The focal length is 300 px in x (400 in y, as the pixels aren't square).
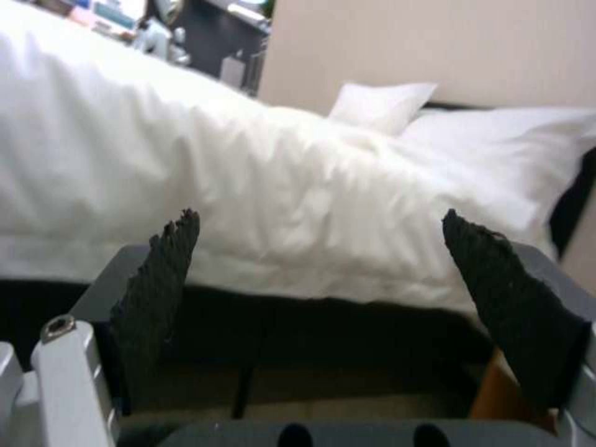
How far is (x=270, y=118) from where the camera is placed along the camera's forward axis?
489 millimetres

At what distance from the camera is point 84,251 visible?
379mm

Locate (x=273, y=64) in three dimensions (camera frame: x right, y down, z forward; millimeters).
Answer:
(-322, -1493, 3739)

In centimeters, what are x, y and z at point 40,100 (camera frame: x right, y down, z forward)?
(-28.9, -10.4, 33.3)

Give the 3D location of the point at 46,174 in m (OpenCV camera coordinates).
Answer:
(-0.291, -0.043, 0.343)

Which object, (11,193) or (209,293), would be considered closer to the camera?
(11,193)

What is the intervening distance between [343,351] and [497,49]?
1.234 m

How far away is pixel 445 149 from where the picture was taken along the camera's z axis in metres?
1.110

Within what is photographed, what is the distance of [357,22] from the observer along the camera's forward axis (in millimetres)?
2210

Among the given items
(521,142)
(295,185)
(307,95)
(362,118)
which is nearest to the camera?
(295,185)

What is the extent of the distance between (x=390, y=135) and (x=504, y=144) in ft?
1.720

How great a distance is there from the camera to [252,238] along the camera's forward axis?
46.5 centimetres

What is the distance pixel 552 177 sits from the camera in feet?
3.028

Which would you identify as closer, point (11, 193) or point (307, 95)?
point (11, 193)

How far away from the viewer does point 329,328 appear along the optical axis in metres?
0.659

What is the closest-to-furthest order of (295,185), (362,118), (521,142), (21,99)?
(21,99) → (295,185) → (521,142) → (362,118)

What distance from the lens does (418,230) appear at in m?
0.614

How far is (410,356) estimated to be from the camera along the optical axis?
80.0 centimetres

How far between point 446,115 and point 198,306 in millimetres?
1225

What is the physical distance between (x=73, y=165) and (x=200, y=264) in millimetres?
184

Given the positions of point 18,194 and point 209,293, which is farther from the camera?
point 209,293

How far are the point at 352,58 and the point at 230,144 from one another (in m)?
2.054

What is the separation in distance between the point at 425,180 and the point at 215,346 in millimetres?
510
